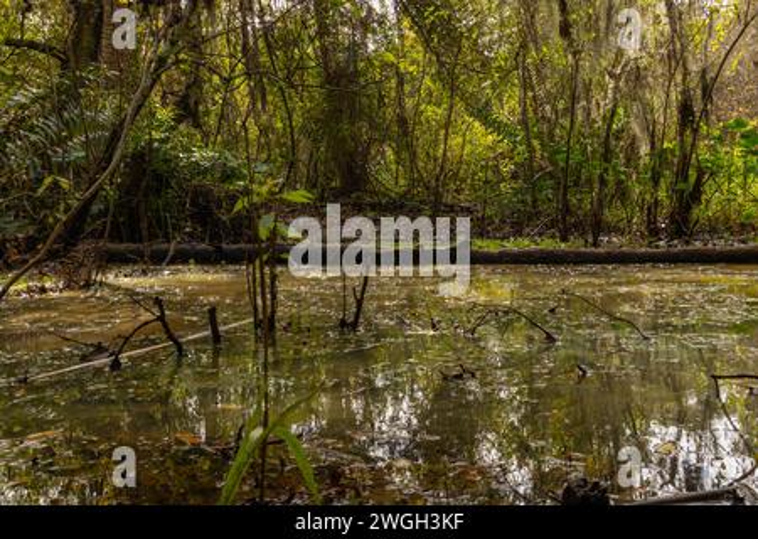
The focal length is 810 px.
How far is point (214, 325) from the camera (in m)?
3.631
